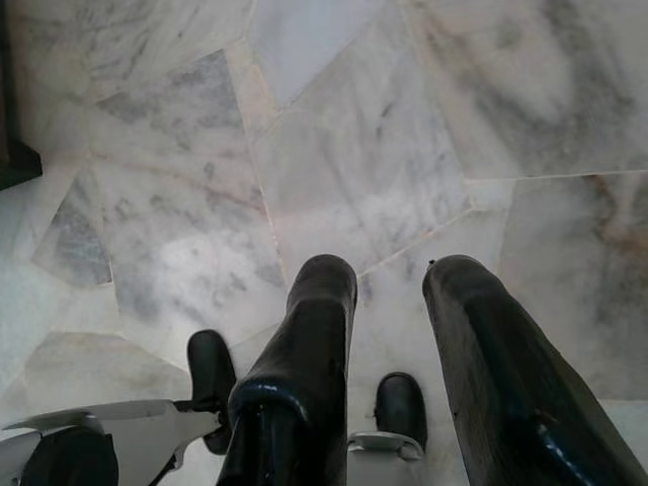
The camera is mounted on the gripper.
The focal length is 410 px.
Operator: Let me know the depth of point (122, 180).
Robot: 751 millimeters, roughly.
Operator: Range to point (533, 29)?
Robot: About 628 millimeters.
Operator: What is the Euclidean distance between point (555, 156) and point (281, 241)?
Robot: 436 millimeters or so.
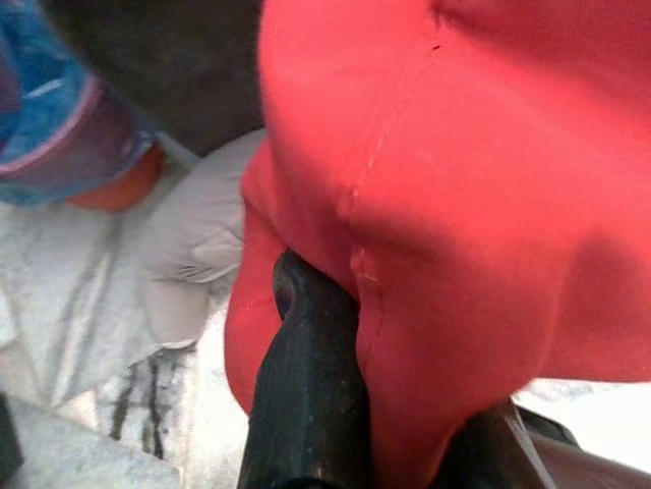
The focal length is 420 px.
Operator: Let me know the depth of point (533, 75).
Robot: 64 millimeters, roughly.
Operator: Range to point (208, 23)?
Robot: About 324 millimeters.
Operator: What is the Euclidean distance between point (568, 464) and point (219, 163)?
Robot: 466 millimeters or so.
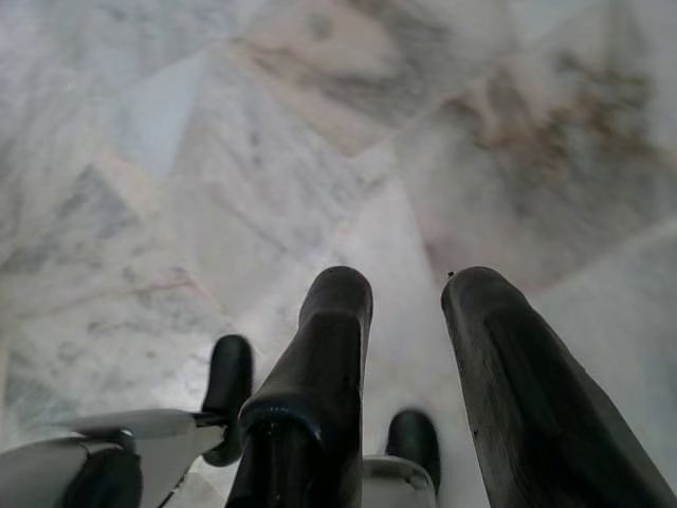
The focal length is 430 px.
Operator: Let me know the depth of point (168, 243).
Robot: 720 millimeters, roughly.
Operator: Range to point (568, 92)?
Robot: About 610 millimeters.
Operator: What is the Euclidean distance between point (20, 291) and point (389, 50)?
Robot: 792 millimeters or so.
